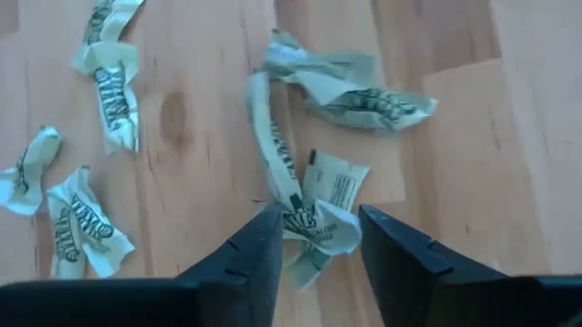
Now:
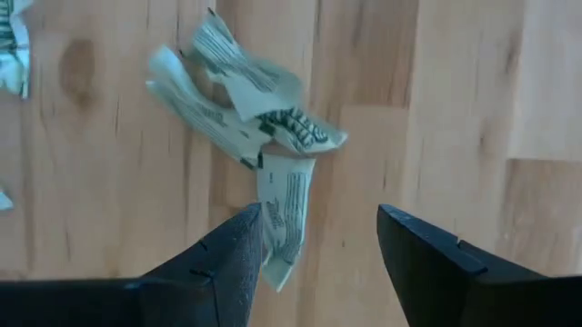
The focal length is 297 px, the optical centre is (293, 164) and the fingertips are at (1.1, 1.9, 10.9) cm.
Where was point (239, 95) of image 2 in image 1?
[316, 86]
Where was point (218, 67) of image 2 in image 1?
[290, 70]
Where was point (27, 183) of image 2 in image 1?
[144, 227]
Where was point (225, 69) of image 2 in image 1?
[296, 70]
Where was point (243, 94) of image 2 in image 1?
[319, 84]
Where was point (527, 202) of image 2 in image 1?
out of view
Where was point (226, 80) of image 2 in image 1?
[300, 76]
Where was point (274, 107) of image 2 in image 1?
[351, 89]
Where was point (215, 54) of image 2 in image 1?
[285, 60]
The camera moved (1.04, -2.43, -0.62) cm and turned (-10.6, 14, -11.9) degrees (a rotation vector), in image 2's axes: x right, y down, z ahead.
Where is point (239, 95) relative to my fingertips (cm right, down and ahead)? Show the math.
Match in image 1: (316, 86)
Lens distortion: small
With the camera's turn undone = (316, 86) rotated by (10.6, -14, 11.9) degrees = (265, 22)
Disparity in y = 22 - 95 = -73 px
Pixels from centre = 22 - 164 = -142 px
Depth = (focal length * move down - pixels from centre * move ahead) / disparity = (297 * (-2.43) - (-142) * (-0.62)) / (-73) = (-721.71 - 88.04) / (-73) = -809.75 / (-73) = 11.1 cm
Right of the camera = (x - centre x) * depth / focal length = (239 - 293) * 11.1 / 297 = -2.0 cm
Down from the camera = (y - centre y) * depth / focal length = (95 - 164) * 11.1 / 297 = -2.6 cm
From the fingertips = (right, down, depth) - fingertips = (-2.0, -2.6, 11.1) - (1.1, 1.9, 10.9) = (-3.1, -4.5, 0.2) cm
Between the fingers? no
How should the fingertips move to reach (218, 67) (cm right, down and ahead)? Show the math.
Match in image 1: (290, 70)
Lens distortion: small
With the camera's turn undone = (290, 70) rotated by (10.6, -14, 11.9) degrees = (241, -5)
Disparity in y = -5 - 67 = -72 px
Pixels from centre = -5 - 164 = -169 px
Depth = (focal length * move down - pixels from centre * move ahead) / disparity = (297 * (-2.43) - (-169) * (-0.62)) / (-72) = (-721.71 - 104.78) / (-72) = -826.49 / (-72) = 11.5 cm
Right of the camera = (x - centre x) * depth / focal length = (218 - 293) * 11.5 / 297 = -2.9 cm
Down from the camera = (y - centre y) * depth / focal length = (67 - 164) * 11.5 / 297 = -3.8 cm
From the fingertips = (right, down, depth) - fingertips = (-2.9, -3.8, 11.5) - (1.1, 1.9, 10.9) = (-4.0, -5.7, 0.6) cm
Between the fingers? no
